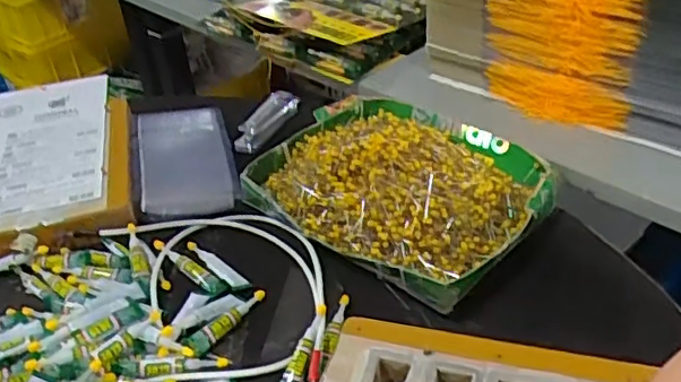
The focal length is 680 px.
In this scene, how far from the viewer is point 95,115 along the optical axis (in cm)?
79.2

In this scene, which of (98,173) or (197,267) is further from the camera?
(98,173)

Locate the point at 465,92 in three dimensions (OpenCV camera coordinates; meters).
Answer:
(0.164, -0.129, 0.884)

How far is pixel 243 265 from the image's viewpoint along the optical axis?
625 mm

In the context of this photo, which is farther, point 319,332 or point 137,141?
point 137,141

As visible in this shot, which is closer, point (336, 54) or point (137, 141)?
point (137, 141)

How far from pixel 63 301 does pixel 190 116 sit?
0.293 metres

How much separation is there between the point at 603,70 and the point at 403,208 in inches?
12.43

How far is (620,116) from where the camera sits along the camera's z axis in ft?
2.503

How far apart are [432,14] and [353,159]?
0.280 metres

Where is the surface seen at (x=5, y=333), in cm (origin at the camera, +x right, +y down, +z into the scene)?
(-27.2, 11.6, 54.8)

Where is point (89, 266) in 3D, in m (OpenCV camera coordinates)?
(-0.233, 0.070, 0.627)

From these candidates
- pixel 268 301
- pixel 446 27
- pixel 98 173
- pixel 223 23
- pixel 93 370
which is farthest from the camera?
pixel 223 23

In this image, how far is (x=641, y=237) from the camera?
0.767m

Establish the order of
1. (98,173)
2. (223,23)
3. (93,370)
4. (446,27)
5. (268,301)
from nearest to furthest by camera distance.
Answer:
(93,370)
(268,301)
(98,173)
(446,27)
(223,23)

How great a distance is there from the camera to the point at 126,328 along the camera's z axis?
0.530 m

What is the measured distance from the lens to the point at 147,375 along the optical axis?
1.675ft

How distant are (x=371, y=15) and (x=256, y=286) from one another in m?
0.550

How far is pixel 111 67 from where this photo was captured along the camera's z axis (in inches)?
90.61

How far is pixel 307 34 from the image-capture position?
945 millimetres

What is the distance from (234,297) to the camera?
586 mm

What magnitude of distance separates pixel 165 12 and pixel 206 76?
3.748ft

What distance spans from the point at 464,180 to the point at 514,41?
0.823 feet
